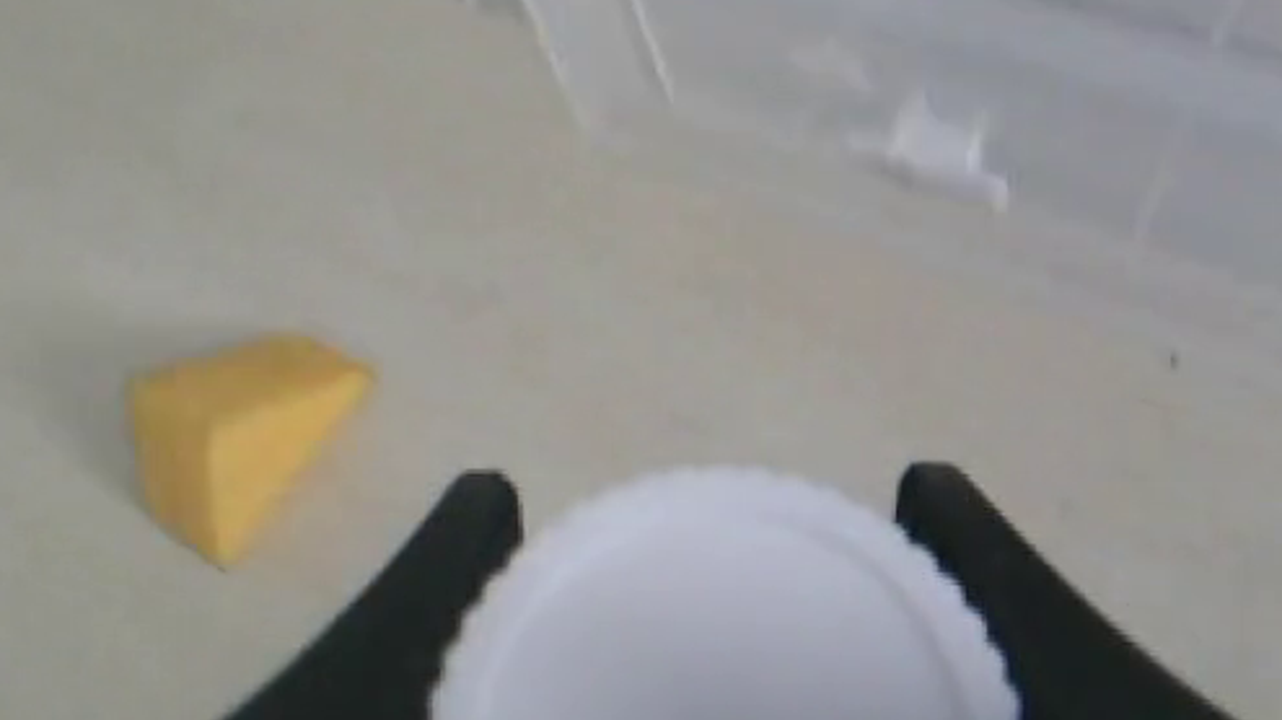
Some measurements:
Question: Which way would a fan aimed from the yellow sponge at the bottle near (726, 687) push the air, left or right as seen by the camera?
Answer: right

Question: The arm must reach the yellow sponge, starting from the bottle near (726, 687); which direction across the image is that, right or left?
Answer: left

Question: If a portrait-mode effect kept the foreground crisp and blurred the background, which of the bottle near (726, 687) or the yellow sponge would end up blurrier?
Answer: the yellow sponge

Question: Considering only the yellow sponge and the bottle near (726, 687), is the yellow sponge in the foreground or the background?
Answer: the background

